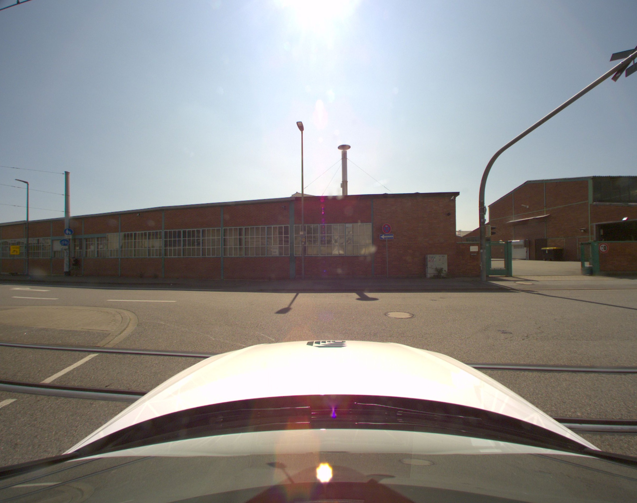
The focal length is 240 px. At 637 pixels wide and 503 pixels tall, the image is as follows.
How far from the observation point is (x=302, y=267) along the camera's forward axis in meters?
14.9

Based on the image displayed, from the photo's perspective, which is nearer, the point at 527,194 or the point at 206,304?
the point at 206,304

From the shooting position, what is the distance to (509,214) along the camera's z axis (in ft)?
97.3

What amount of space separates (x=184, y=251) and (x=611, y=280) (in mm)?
26048

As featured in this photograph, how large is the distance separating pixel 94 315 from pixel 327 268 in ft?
35.4

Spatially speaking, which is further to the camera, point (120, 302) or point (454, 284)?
point (454, 284)

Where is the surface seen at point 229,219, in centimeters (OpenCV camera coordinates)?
(-640, -210, 1635)

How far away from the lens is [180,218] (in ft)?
56.6

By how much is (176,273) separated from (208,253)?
2.94 metres

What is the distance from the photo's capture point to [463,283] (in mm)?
11883

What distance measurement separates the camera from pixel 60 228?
22.3m

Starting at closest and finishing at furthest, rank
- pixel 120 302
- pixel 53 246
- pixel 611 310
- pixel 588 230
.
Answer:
pixel 611 310 < pixel 120 302 < pixel 588 230 < pixel 53 246

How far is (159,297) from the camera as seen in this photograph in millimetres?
9869

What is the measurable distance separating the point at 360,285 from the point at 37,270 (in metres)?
32.4

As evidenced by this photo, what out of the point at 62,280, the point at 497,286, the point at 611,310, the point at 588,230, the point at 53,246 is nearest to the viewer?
the point at 611,310

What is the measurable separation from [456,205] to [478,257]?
3.33m

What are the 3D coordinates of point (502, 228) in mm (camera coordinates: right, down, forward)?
(23227, -2714, 30843)

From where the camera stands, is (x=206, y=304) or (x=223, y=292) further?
(x=223, y=292)

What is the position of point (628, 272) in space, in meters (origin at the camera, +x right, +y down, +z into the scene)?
(18.27, 1.33, 14.26)

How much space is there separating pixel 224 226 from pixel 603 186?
31.5m

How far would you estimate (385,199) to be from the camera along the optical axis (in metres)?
14.7

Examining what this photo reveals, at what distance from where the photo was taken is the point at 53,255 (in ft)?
75.2

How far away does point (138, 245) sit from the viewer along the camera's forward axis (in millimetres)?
19645
